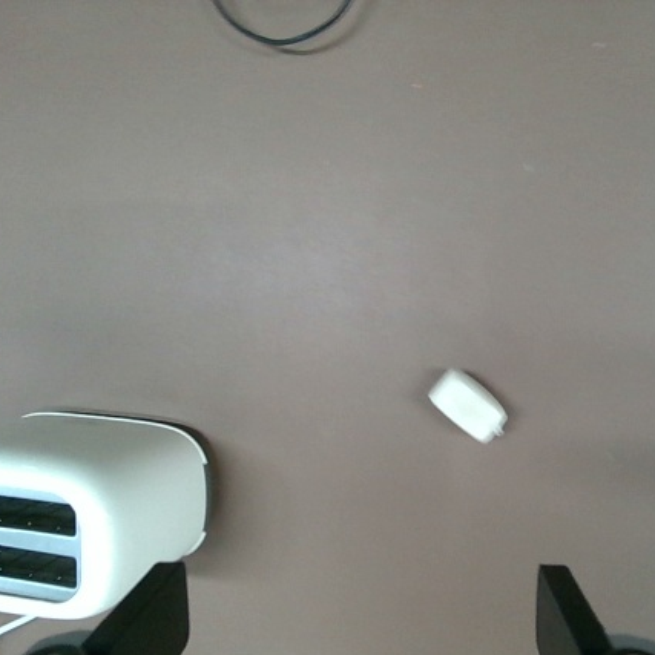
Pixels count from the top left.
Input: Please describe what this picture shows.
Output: A plain grey-brown surface holds a white two-slot toaster at the lower left, a small white object at the right and a dark cable at the top, with two black gripper fingers at the bottom edge.
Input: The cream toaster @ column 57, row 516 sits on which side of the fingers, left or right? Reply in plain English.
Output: Going by the photo, left.
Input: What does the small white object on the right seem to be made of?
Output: Smooth white plastic
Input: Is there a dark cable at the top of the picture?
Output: Yes, a loop of dark cable hangs into view at the top edge.
